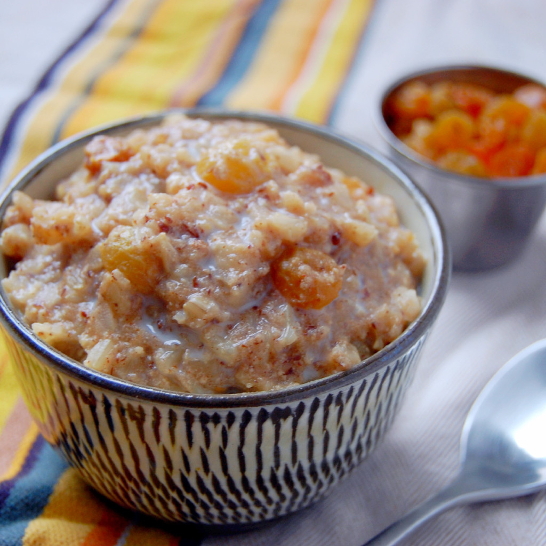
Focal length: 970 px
> Can you tell how far the patterned bowl exterior at x=210, y=444 is from the camera? Report lengths in cm.
23.2 centimeters
